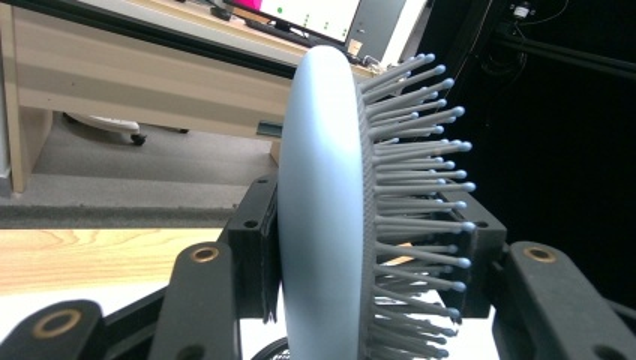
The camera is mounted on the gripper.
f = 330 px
Q: Depth estimate for the spot at (164,120), please. Reply in plain English.
A: Roughly 123.3 cm from the viewpoint.
Q: how far the spot at (467,242) from the spot at (327,188)
Reply in plain English.
A: 3.8 cm
Q: which is deeper the spot at (249,143) or the spot at (327,188)
Reply in plain English.
A: That's the spot at (249,143).
Q: How far from the camera would you say the spot at (291,44) is? Reply in plain English.
A: The camera is 135.2 cm from the spot at (291,44).
Q: Now determine: the spot at (519,20) or the spot at (330,135), which is farther from the camera? Reply in plain English.
A: The farther one is the spot at (519,20).
Q: Checking: how far is the spot at (467,242) from my camera right now? Reply in plain English.
A: It's roughly 7.9 cm from the lens.
Q: How far would I have to move to get from the spot at (291,44) to the spot at (519,20) in a straight line? Reply in plain English.
A: It comes to 85.6 cm.
Q: distance from the spot at (330,135) to the spot at (249,143)? Reply in plain English.
A: roughly 214.4 cm
